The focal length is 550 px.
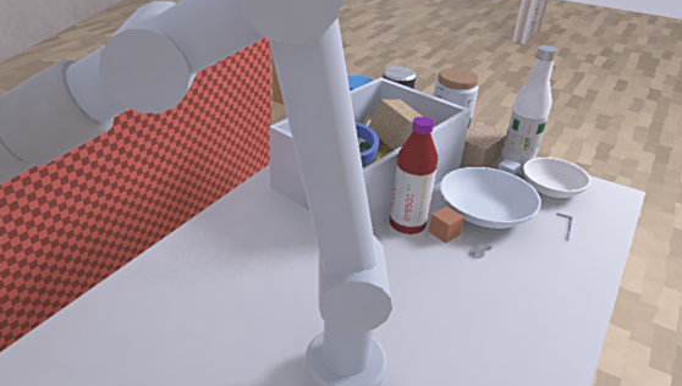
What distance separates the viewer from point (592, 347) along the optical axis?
71.0 centimetres

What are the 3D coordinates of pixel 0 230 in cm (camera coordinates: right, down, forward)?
(-54.5, 6.0, 84.6)

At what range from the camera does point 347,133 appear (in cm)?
44.5

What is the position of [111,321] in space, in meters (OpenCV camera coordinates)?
(-0.293, 0.165, 0.687)

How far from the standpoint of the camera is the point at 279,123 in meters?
0.901

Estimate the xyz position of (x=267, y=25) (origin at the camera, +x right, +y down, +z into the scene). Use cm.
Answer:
(-5.1, -11.5, 37.2)

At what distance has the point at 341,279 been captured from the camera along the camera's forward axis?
51.7cm

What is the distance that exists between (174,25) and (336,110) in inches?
5.49

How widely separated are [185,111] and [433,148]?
22.44 inches

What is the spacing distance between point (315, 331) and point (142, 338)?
0.708 ft

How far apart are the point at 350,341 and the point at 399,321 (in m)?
0.163

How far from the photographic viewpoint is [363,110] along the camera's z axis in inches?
42.12

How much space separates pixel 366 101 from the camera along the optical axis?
1.064 metres

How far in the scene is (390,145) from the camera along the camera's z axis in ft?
3.101

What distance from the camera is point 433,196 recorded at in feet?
3.174

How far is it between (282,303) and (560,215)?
499 mm

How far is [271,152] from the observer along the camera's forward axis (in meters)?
0.915

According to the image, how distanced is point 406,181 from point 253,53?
0.615 metres
